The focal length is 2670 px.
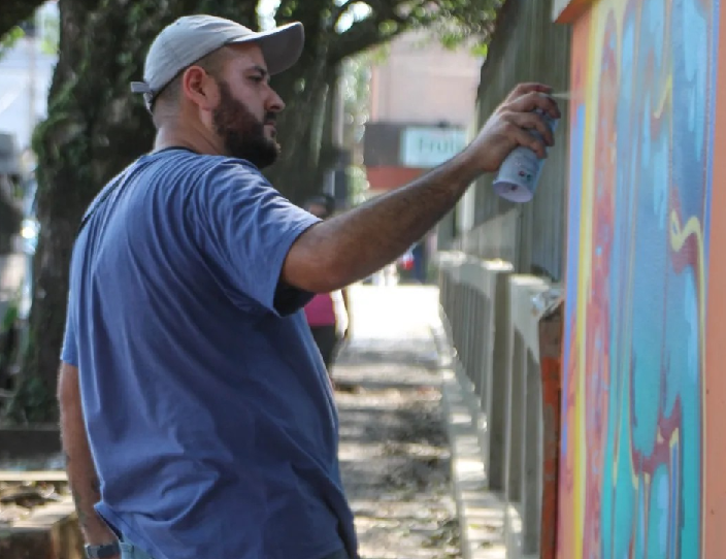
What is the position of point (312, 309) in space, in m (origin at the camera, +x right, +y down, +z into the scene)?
(-0.38, 0.23, 20.56)

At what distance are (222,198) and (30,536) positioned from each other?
181 inches

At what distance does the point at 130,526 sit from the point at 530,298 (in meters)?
3.40

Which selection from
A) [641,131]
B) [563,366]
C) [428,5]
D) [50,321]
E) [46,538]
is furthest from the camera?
[428,5]

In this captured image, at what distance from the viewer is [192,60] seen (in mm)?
5550

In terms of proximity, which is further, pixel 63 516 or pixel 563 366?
pixel 63 516

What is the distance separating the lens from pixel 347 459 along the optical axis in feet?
62.8

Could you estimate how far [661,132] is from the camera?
13.5 feet

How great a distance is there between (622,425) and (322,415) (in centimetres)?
72

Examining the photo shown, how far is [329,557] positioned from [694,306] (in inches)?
66.2

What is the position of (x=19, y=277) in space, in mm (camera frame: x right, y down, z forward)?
(-4122, -19, 32055)

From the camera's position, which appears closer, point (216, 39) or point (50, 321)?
point (216, 39)

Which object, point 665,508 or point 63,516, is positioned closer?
point 665,508

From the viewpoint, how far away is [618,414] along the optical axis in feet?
16.0

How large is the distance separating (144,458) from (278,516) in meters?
0.31

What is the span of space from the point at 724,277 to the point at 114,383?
2.24m

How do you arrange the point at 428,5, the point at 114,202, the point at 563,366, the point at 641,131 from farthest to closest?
the point at 428,5, the point at 563,366, the point at 114,202, the point at 641,131

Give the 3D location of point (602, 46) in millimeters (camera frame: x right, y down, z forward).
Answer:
(485, -470, 5405)

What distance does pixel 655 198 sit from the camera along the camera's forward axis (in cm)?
423

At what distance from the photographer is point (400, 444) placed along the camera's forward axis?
20.7m

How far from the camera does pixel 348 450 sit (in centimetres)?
1993

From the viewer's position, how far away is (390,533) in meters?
14.4

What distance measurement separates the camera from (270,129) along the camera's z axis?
560cm
